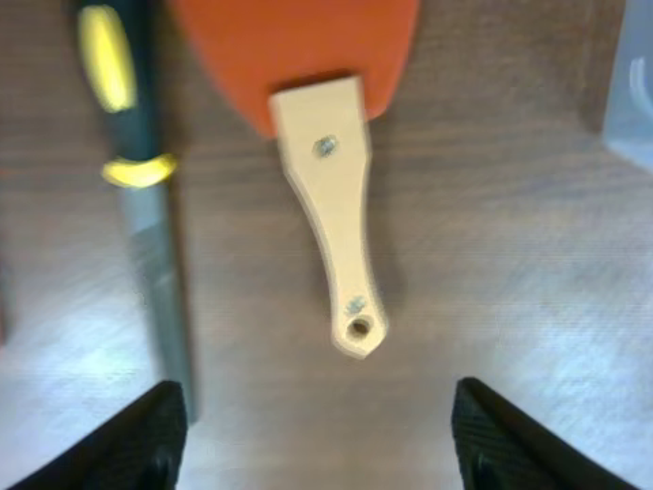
Q: Where along the depth axis is the spot at pixel <479, 104>, counting from the camera in mm? Just the number.
A: 185
Q: Which is at less depth: the spot at pixel <484, 108> or the spot at pixel <57, 323>?
A: spot at pixel <484, 108>
Q: I need the actual distance from the spot at pixel <479, 104> to the spot at pixel <57, 323>, not the on-screen one. [mm] Just the number.
A: 243
Q: Can you tell me which is farther away, the spot at pixel <408, 91> or the spot at pixel <71, 270>?
A: spot at pixel <71, 270>
Q: Tell me the distance from the viewpoint to the spot at pixel <21, 29>. [mm] Just the number.
A: 183
Q: How far is the spot at pixel <143, 381> from where the picture was taken in mm? Just the number.
A: 255
